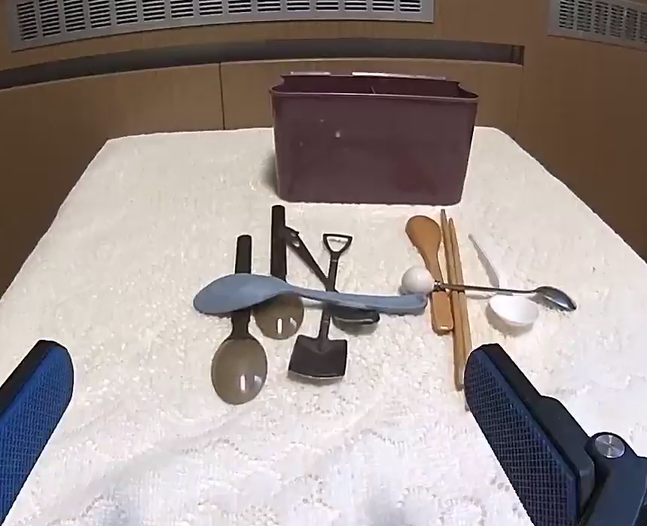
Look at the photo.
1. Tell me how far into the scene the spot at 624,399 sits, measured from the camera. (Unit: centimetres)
I'd say 23.2 cm.
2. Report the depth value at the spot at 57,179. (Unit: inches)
Around 23.9 in.
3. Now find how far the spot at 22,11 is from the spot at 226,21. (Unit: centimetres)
About 29.0 cm apart.
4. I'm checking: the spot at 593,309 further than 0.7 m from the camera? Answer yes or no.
No.
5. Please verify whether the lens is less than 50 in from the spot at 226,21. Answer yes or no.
Yes.
